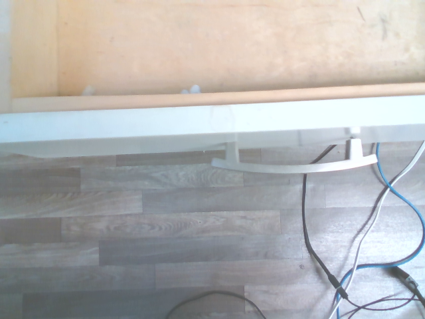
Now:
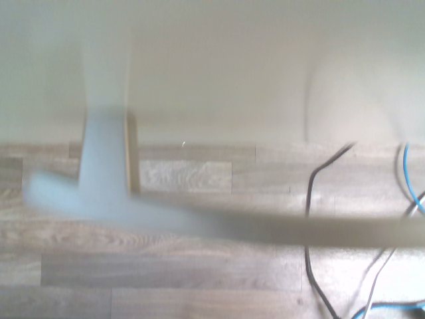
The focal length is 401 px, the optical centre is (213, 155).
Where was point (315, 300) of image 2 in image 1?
[314, 264]
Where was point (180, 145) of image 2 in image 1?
[202, 152]
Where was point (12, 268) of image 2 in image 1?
[76, 253]
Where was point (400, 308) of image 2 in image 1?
[380, 267]
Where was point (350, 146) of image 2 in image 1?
[334, 144]
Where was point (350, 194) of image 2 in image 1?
[336, 181]
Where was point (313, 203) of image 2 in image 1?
[308, 190]
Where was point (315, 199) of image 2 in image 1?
[309, 187]
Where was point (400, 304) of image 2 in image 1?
[380, 264]
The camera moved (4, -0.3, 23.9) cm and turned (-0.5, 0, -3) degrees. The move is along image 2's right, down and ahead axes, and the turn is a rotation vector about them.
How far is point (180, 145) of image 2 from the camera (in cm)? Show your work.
In image 1: (202, 152)
Lens distortion: small
Without the rotation = (202, 152) rotated by (0.5, 0, 3) degrees = (202, 148)
Disparity in x = 202 − 180 = 22 px
Pixels from centre = 202 − 213 = -11 px
Depth = (focal length × move right − pixels from centre × move ahead) / disparity = (401 × 4 − (-11) × 23.9) / 22 = (1604 − (-262.9)) / 22 = 1866.9 / 22 = 84.9 cm
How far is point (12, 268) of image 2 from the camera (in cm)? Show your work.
In image 1: (76, 253)
Lens distortion: small
Without the rotation = (76, 253) rotated by (0.5, 0, 3) degrees = (71, 242)
Disparity in x = 71 − 12 = 59 px
Pixels from centre = 71 − 213 = -142 px
Depth = (focal length × move right − pixels from centre × move ahead) / disparity = (401 × 4 − (-142) × 23.9) / 59 = (1604 − (-3393.8)) / 59 = 4997.8 / 59 = 84.7 cm
